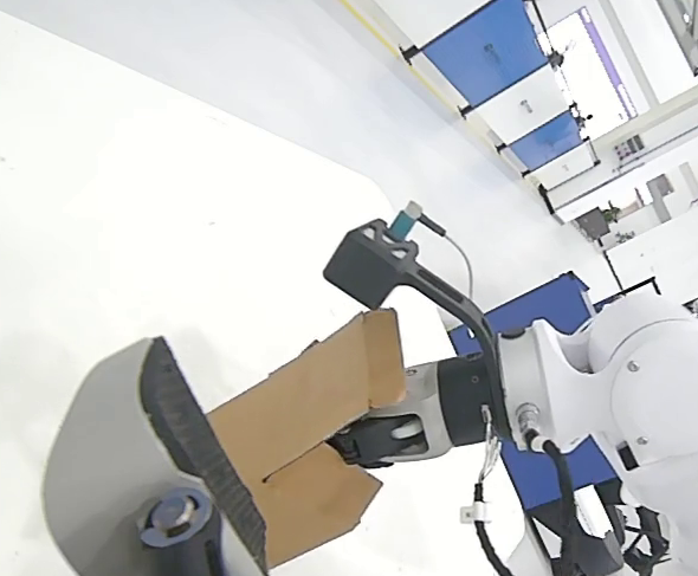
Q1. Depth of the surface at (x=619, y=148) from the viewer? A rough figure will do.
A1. 634 cm

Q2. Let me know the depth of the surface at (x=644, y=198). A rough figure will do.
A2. 693 cm

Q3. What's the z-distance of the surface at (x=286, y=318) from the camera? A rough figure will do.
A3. 58 cm

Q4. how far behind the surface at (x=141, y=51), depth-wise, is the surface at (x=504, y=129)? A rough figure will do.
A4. 399 cm

